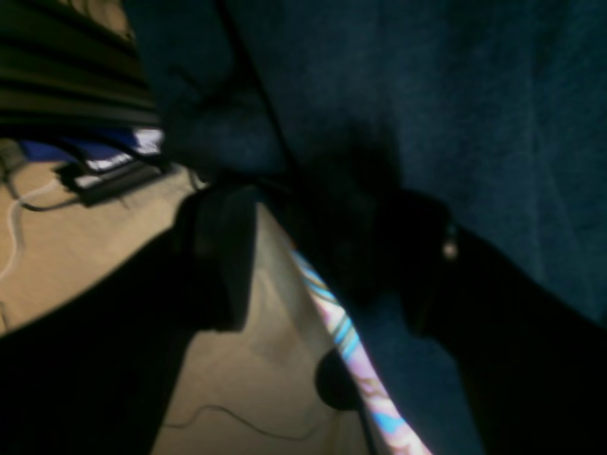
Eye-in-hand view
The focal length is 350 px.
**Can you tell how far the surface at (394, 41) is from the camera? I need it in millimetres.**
Around 98 mm.

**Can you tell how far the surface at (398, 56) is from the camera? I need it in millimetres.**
Around 98 mm.

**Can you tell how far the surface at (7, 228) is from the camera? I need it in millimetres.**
Around 850 mm.

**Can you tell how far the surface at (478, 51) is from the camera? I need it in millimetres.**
Around 102 mm.

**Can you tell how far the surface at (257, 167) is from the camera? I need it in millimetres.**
Around 105 mm.

